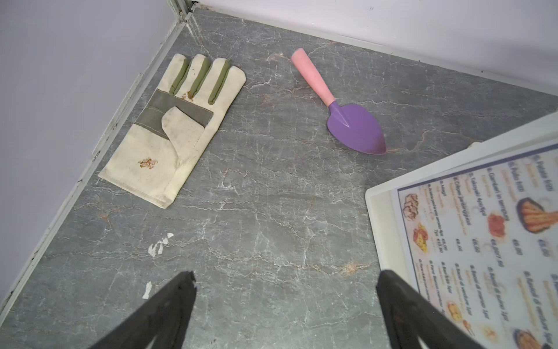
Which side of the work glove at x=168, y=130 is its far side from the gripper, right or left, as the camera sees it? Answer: Left.
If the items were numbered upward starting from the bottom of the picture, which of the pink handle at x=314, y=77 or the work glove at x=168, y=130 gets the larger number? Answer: The pink handle.
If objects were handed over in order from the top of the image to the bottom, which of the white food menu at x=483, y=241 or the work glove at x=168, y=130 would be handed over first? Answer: The work glove.
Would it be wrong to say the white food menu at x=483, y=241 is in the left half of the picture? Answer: Yes.
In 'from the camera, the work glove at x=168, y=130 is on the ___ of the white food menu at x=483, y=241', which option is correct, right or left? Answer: Left.
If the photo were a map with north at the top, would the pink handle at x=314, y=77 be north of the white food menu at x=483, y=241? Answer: Yes.
